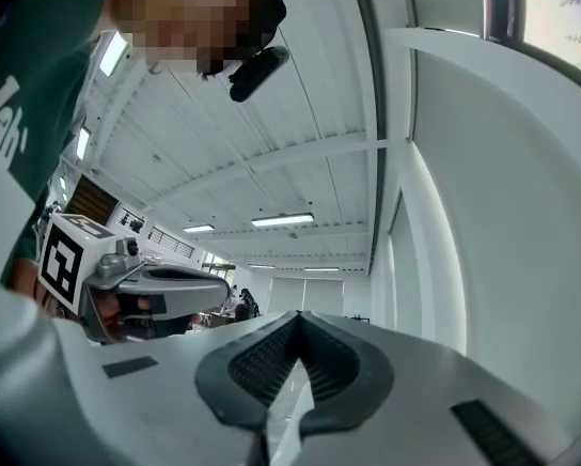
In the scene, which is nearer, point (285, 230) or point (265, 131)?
point (265, 131)

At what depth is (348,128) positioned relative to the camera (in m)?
1.41

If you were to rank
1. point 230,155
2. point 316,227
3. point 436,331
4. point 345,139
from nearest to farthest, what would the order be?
point 436,331, point 345,139, point 230,155, point 316,227

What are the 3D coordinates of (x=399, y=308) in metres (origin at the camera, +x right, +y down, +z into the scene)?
(1.373, 0.969, 1.699)

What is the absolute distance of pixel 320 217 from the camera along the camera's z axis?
2871 millimetres

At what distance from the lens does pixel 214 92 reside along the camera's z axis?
118.8 centimetres

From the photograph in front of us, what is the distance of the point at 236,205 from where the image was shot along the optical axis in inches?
112.83

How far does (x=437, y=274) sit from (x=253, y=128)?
199.0 centimetres

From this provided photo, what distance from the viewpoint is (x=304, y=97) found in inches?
47.42

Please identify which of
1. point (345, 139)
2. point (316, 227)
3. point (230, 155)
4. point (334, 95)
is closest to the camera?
point (334, 95)

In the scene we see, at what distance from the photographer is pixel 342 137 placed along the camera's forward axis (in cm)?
146.8

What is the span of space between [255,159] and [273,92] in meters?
0.82

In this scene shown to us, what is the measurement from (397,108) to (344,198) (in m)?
1.50

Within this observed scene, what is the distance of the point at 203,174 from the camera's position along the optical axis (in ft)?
7.43

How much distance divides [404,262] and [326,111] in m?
1.83

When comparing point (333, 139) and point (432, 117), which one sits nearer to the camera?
point (432, 117)

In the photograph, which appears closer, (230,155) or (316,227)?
(230,155)

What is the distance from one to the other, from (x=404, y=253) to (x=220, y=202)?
297.8 cm

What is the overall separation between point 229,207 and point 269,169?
52.53 inches

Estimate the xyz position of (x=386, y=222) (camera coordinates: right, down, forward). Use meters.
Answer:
(1.461, -0.150, 2.240)

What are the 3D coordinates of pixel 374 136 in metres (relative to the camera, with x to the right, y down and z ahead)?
(0.770, -0.899, 1.250)

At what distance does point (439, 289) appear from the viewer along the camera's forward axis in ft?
1.98

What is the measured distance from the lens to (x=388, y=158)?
141.1cm
